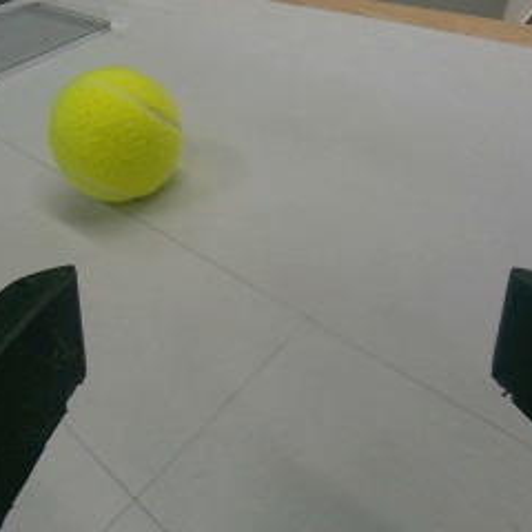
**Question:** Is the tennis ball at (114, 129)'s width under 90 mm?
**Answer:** Yes

